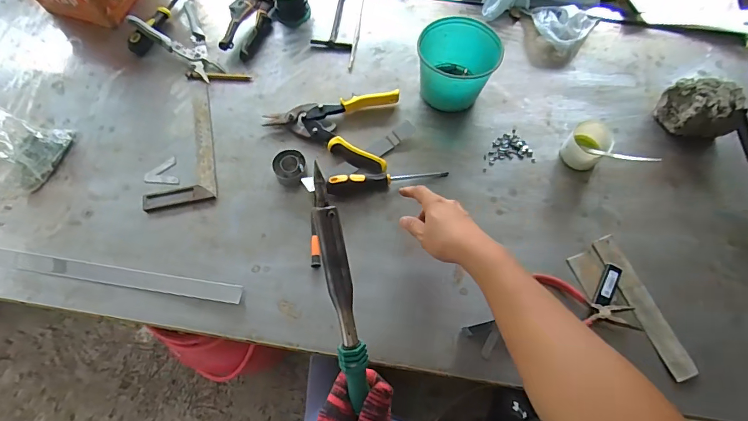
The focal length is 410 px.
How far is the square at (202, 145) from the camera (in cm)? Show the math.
Edge pixels: (209, 84), (145, 211)
Physical size across the line of sight ≈ 24.3 cm
Size in the image = √((209 - 145)² + (211 - 84)²) = 142 px
Distance = focal length × physical size / size in the image = 410 × 24.3 / 142 = 70.2 cm
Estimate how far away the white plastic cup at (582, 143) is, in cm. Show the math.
Edge pixels: (565, 164), (606, 125)
Physical size across the line of sight ≈ 9.5 cm
Size in the image = √((606 - 565)² + (164 - 125)²) = 57 px
Distance = focal length × physical size / size in the image = 410 × 9.5 / 57 = 68.3 cm
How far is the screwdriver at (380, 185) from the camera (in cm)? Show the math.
Edge pixels: (326, 181), (448, 175)
Physical size across the line of sight ≈ 19.9 cm
Size in the image = √((448 - 326)² + (181 - 175)²) = 122 px
Distance = focal length × physical size / size in the image = 410 × 19.9 / 122 = 66.9 cm
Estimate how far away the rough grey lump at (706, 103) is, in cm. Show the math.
Edge pixels: (654, 108), (747, 108)
Physical size across the line of sight ≈ 16.0 cm
Size in the image = 747 - 654 = 93 px
Distance = focal length × physical size / size in the image = 410 × 16.0 / 93 = 70.5 cm
